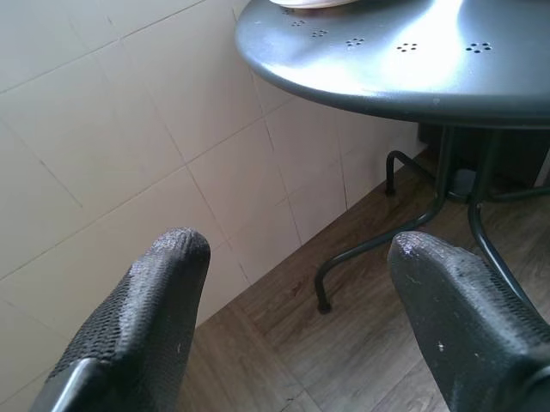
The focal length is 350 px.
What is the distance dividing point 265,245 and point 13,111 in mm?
654

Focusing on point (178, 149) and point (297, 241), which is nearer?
point (178, 149)

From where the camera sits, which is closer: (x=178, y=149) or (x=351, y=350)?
(x=178, y=149)

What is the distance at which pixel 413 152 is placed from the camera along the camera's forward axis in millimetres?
1209

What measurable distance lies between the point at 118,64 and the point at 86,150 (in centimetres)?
14.9

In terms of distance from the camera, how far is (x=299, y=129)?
0.834 m

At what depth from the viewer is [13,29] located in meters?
0.439

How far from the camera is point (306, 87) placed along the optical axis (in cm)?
30.2

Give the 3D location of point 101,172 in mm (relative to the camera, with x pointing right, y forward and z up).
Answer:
(-309, 605, 64)

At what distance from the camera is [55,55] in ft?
1.572

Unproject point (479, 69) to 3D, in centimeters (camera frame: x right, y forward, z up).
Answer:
(14.1, 24.3, 9.8)

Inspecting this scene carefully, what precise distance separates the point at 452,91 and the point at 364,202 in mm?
928

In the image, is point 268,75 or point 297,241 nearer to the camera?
point 268,75

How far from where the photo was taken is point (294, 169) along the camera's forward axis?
2.924 feet

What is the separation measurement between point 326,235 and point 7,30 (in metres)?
0.874

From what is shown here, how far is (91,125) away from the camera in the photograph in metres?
0.556

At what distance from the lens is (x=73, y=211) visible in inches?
23.99

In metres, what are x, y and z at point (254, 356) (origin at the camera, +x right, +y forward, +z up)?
(-0.061, 0.890, -0.379)

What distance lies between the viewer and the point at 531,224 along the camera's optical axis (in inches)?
36.98

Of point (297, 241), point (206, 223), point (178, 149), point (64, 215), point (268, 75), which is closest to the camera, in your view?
point (268, 75)

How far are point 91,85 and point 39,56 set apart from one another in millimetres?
73

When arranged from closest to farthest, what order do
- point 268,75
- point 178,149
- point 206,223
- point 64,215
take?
point 268,75 → point 64,215 → point 178,149 → point 206,223
